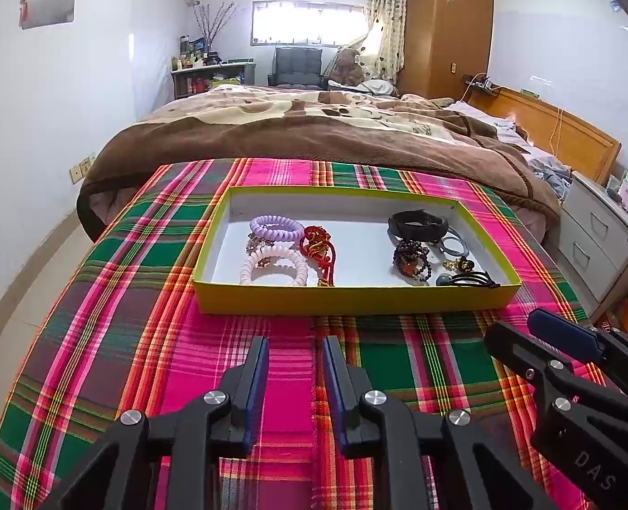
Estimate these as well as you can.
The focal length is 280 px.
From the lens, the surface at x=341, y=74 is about 231.4 cm away.
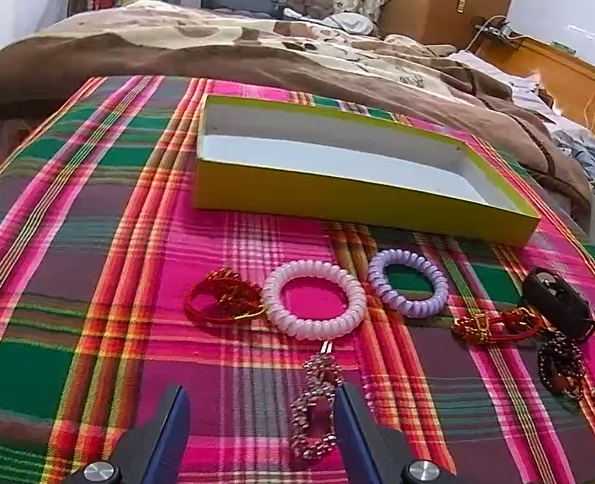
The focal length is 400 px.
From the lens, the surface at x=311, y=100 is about 49.6 cm away.
